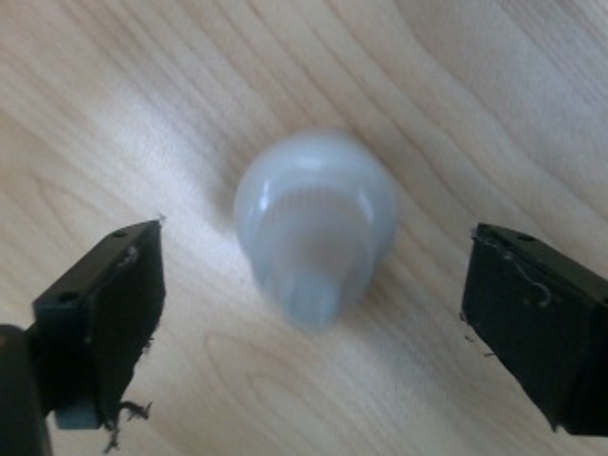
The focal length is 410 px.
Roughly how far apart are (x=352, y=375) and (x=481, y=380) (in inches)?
1.68

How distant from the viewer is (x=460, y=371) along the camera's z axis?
0.141m

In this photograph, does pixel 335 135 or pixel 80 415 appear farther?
pixel 335 135

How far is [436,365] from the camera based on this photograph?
14.1 centimetres

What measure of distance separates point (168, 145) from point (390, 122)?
6.6 cm

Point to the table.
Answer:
(487,86)

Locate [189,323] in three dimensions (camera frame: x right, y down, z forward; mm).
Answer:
(-40, 33, 140)

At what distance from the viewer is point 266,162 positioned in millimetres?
120

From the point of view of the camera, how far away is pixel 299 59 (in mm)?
115

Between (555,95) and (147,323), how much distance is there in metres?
0.120

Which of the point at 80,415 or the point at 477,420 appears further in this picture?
the point at 477,420

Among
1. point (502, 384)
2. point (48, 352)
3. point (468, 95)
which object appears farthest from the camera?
point (502, 384)

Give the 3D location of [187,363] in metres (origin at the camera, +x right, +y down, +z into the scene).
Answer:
(-0.042, 0.049, 0.145)

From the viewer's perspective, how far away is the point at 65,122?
12.3cm

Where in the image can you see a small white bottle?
[312,227]

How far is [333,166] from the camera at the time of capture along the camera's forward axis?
0.321 feet

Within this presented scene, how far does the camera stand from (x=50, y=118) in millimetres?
122

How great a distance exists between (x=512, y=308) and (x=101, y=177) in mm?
118

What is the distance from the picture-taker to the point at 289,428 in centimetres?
15.1
